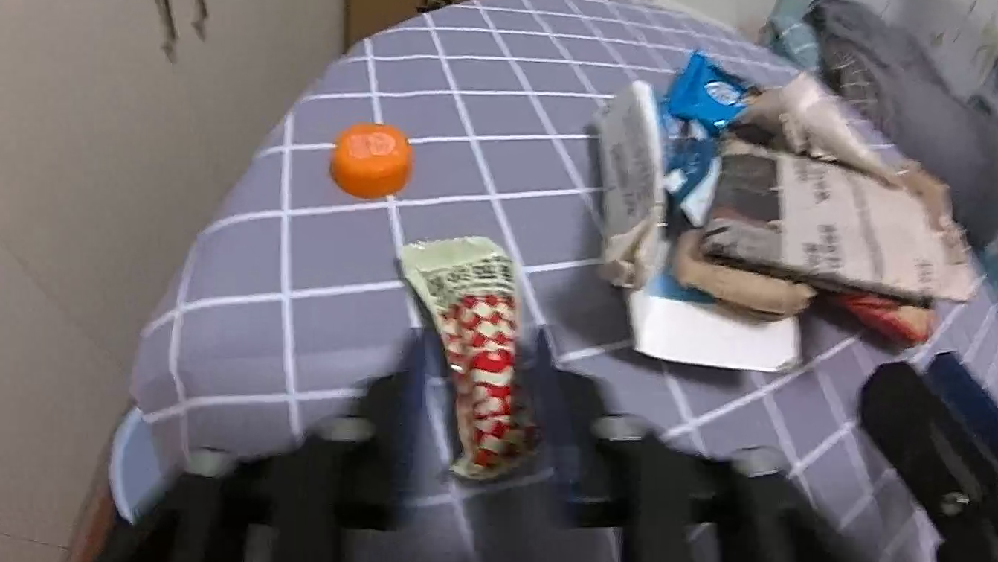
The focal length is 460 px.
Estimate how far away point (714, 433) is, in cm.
12.4
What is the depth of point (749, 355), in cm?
12.2
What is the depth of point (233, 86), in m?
0.709
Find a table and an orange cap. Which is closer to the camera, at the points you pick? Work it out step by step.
Table: at (535, 57), depth ≈ 24.9 cm
Orange cap: at (371, 159), depth ≈ 16.0 cm
Comparison: 16.0 < 24.9
Answer: orange cap
